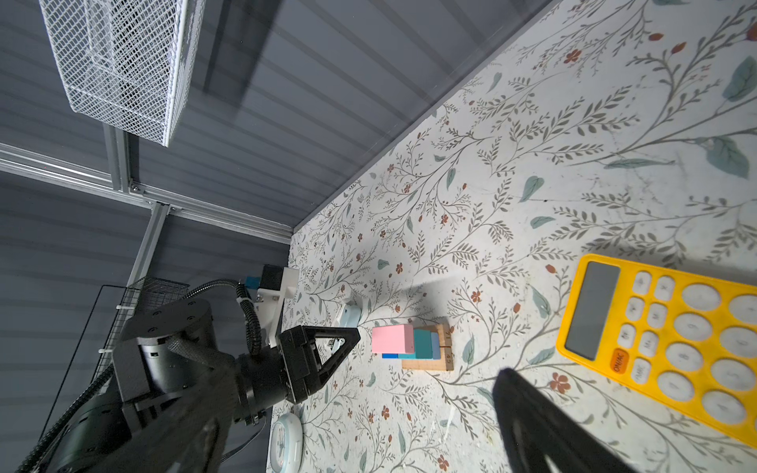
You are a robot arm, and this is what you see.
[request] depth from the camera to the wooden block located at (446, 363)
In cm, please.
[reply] 31.7
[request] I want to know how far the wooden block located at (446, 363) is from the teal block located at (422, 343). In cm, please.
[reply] 4.0
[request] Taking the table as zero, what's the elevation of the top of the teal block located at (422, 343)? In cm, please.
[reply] 5.4
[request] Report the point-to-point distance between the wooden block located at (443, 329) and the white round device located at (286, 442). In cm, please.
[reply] 43.4
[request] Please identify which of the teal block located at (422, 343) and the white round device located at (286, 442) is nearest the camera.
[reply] teal block
